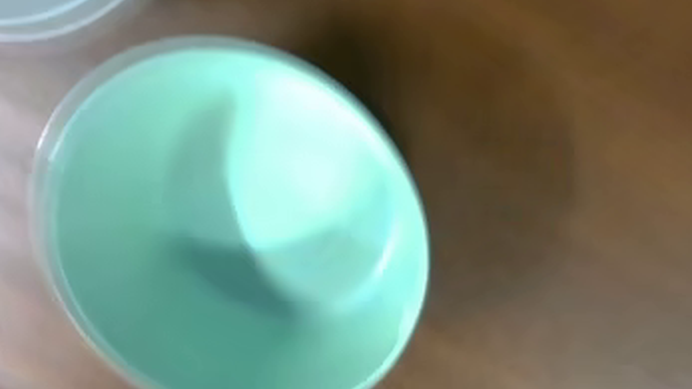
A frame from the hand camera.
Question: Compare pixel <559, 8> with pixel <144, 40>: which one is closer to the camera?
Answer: pixel <559, 8>

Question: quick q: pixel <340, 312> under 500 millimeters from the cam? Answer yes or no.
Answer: Yes

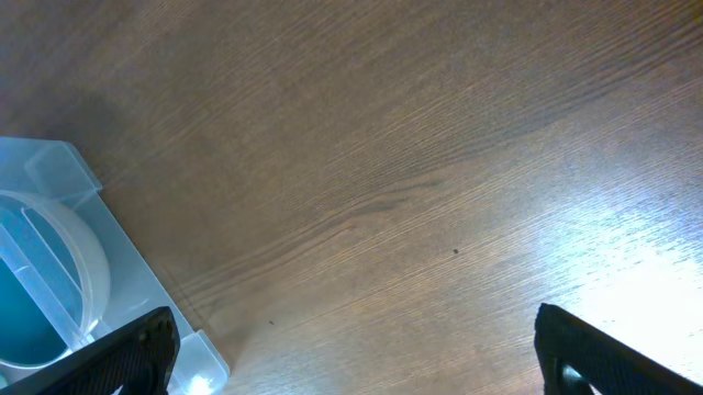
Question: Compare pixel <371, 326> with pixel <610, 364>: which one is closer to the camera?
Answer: pixel <610, 364>

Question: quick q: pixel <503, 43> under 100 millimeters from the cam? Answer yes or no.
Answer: No

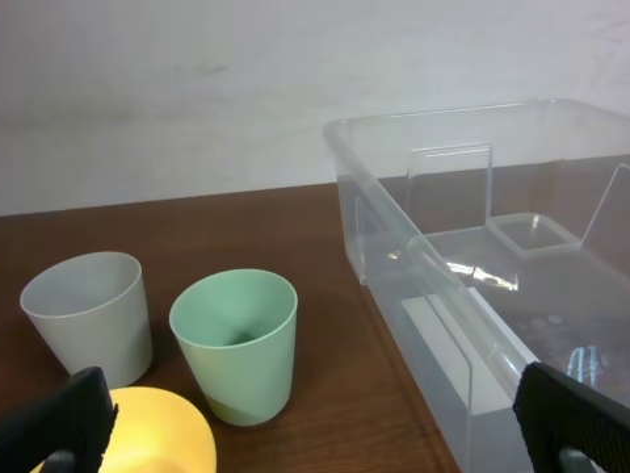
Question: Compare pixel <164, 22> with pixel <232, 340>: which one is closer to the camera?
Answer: pixel <232, 340>

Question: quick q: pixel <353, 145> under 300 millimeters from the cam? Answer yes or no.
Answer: No

